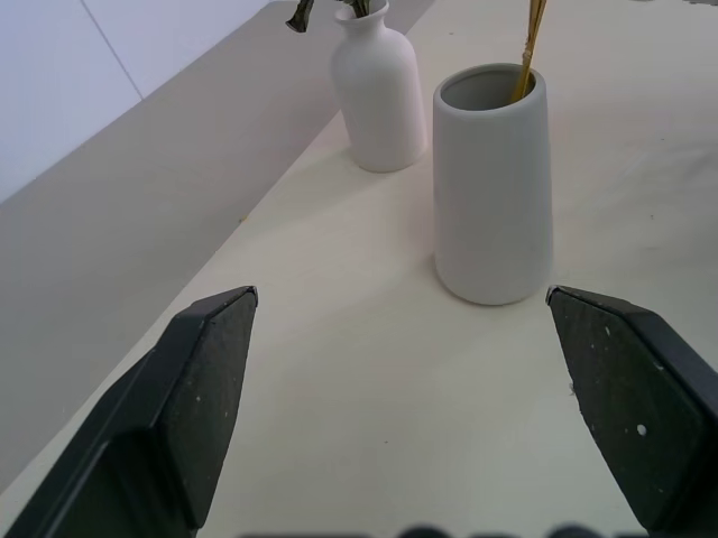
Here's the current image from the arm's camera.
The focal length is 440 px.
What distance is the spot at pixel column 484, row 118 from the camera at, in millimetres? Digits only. 211
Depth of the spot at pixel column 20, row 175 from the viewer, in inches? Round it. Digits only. 25
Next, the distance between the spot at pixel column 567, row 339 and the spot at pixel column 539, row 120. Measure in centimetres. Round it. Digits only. 16
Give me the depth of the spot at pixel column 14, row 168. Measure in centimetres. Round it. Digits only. 63
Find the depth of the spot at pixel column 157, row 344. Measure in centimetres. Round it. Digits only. 7
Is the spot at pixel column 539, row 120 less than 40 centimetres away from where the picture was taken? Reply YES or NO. YES
